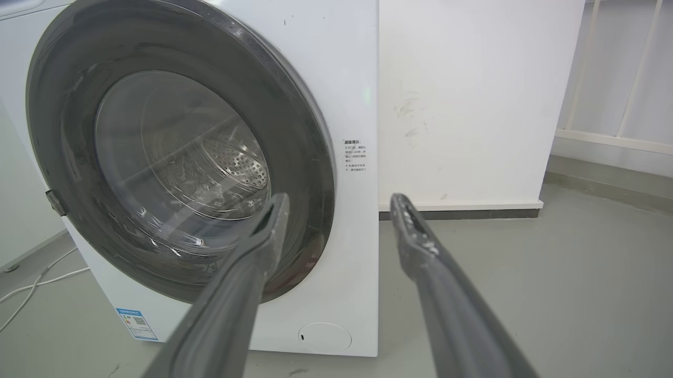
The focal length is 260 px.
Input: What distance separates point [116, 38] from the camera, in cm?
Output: Maybe 30.3 cm.
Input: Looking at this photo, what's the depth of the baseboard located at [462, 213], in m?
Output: About 1.041 m.
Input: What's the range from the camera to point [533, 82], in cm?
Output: It's 80.4 cm away.
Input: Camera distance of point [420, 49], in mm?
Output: Looks like 818 mm.
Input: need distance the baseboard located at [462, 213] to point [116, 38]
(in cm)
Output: I get 111.4 cm.
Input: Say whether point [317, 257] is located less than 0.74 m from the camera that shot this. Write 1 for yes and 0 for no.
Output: 1
